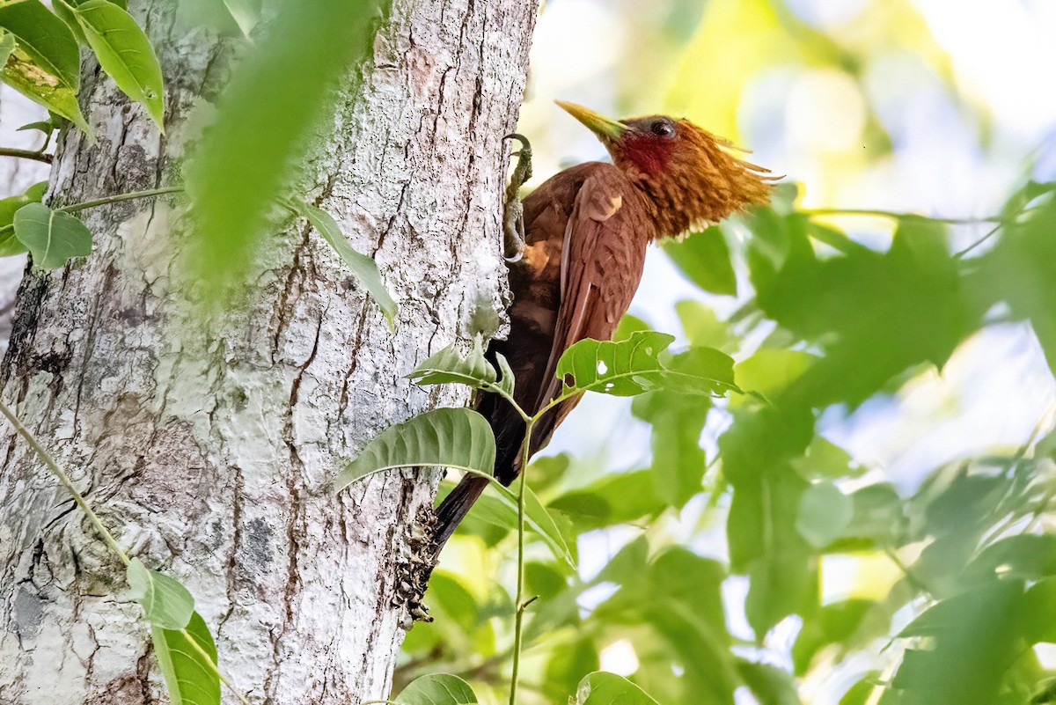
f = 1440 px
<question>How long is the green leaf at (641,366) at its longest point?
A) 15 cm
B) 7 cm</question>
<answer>B</answer>
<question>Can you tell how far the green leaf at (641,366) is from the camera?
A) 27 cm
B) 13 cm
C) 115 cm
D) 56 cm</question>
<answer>D</answer>
